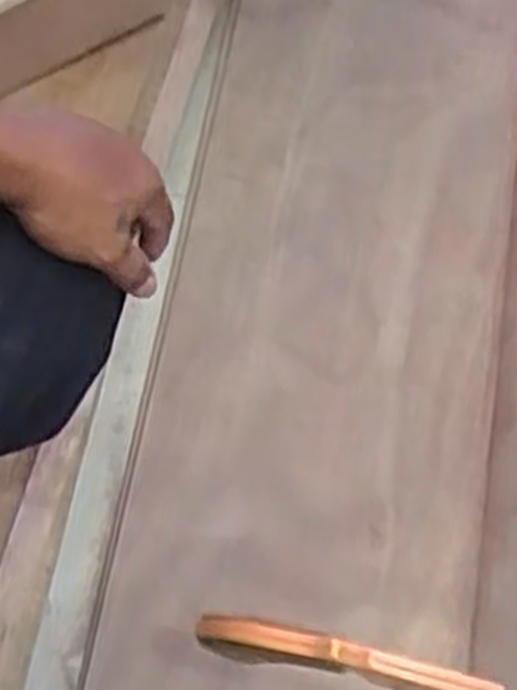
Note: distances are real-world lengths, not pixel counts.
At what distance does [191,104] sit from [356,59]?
0.566ft

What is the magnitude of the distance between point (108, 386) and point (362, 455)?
0.722ft

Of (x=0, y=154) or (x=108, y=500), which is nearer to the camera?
(x=0, y=154)

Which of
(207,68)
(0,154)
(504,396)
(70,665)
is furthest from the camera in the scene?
(207,68)

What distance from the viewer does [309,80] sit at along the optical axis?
1002mm

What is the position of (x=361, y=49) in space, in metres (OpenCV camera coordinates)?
(0.101, -0.292, 1.029)

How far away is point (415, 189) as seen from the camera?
95.1 centimetres

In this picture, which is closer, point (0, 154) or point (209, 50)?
point (0, 154)

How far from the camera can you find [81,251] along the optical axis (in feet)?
1.895

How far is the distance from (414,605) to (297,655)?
0.277 m

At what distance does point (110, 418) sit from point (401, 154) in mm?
364

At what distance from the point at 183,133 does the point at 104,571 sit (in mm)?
402

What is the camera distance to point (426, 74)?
1.026 metres

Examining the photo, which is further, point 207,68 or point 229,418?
point 207,68

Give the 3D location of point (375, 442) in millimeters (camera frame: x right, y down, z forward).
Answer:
(95, 79, 869)

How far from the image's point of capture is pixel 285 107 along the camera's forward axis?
3.226ft

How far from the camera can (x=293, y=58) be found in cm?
101.1

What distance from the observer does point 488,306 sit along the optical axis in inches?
36.90

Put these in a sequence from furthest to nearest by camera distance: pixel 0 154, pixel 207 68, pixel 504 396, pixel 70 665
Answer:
pixel 207 68
pixel 504 396
pixel 70 665
pixel 0 154

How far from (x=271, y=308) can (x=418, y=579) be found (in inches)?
9.79

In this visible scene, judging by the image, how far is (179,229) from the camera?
3.029ft

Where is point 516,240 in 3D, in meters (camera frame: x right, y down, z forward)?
(0.224, -0.092, 0.931)

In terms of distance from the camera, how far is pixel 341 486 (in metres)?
0.862
